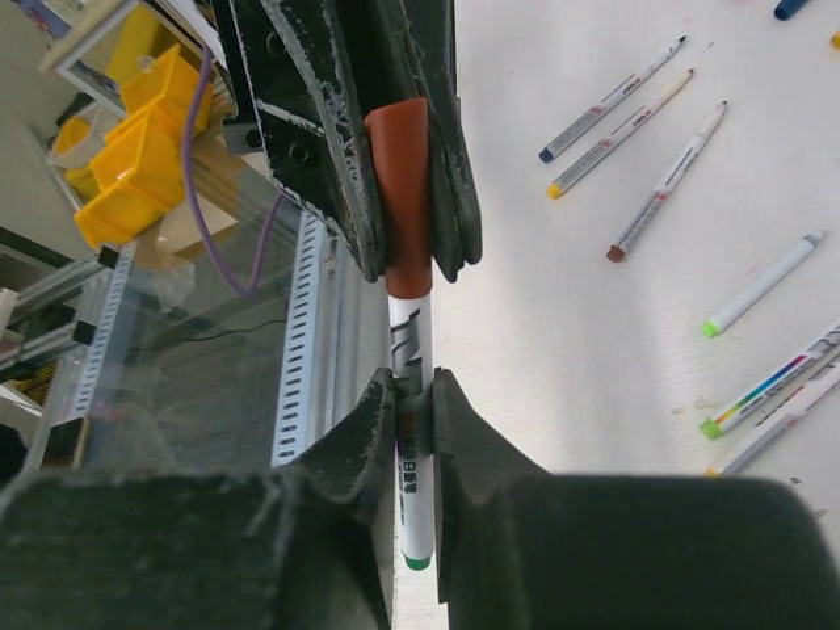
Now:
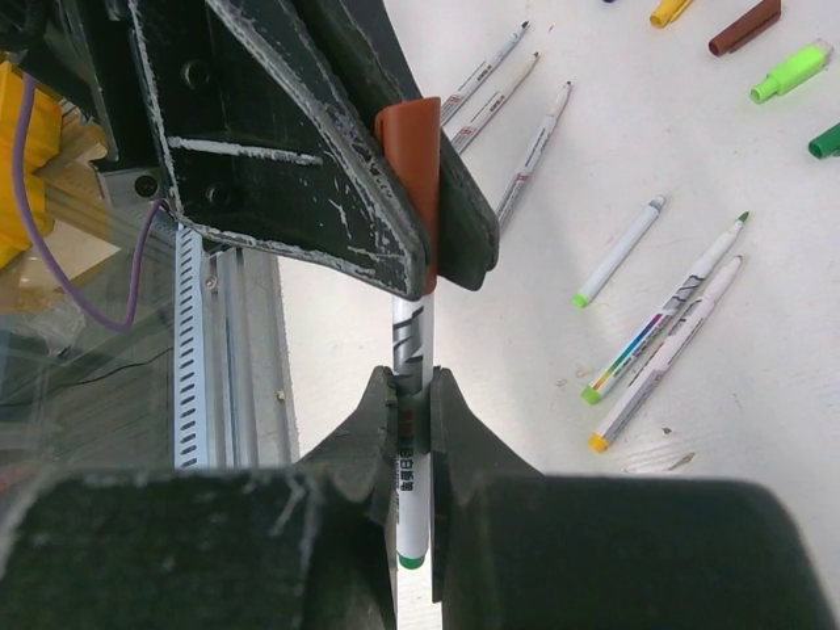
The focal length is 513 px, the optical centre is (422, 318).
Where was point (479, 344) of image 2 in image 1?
[593, 359]
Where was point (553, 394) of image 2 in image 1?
[667, 421]
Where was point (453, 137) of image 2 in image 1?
[591, 147]
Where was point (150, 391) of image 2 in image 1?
[260, 356]
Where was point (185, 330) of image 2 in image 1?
[300, 304]
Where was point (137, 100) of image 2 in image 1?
moved
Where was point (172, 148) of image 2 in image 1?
moved
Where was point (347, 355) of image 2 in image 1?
[454, 349]
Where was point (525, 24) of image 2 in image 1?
[683, 39]
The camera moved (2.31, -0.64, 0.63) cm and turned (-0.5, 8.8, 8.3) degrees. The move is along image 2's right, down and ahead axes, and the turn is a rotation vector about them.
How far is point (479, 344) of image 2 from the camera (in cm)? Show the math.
Match in image 1: (593, 359)
Lens distortion: small
Without the rotation = (593, 359) rotated by (0.5, -8.8, -8.3) degrees = (513, 334)
Shift in x = 513 − 479 = 34 px
Pixels from centre = 513 − 422 = 91 px
Depth = (focal length × move right − pixels from centre × move ahead) / shift = (513 × 2.31 − 91 × 0.63) / 34 = (1185.03 − 57.33) / 34 = 1127.7 / 34 = 33.2 cm
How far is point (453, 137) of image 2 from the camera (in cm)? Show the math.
Match in image 1: (591, 147)
Lens distortion: small
Without the rotation = (591, 147) rotated by (0.5, -8.8, -8.3) degrees = (482, 132)
Shift in x = 482 − 453 = 29 px
Pixels from centre = 482 − 422 = 60 px
Depth = (focal length × move right − pixels from centre × move ahead) / shift = (513 × 2.31 − 60 × 0.63) / 29 = (1185.03 − 37.8) / 29 = 1147.23 / 29 = 39.6 cm
